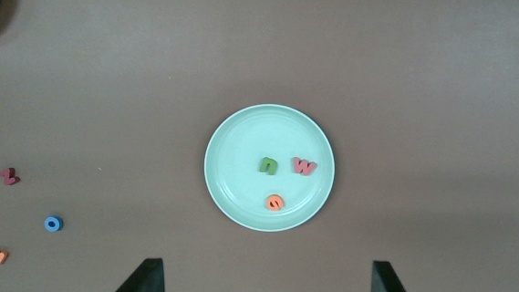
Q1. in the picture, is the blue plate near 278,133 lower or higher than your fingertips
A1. higher

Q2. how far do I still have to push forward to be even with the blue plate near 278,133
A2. ~0.392 m

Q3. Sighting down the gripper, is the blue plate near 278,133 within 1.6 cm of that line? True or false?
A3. false

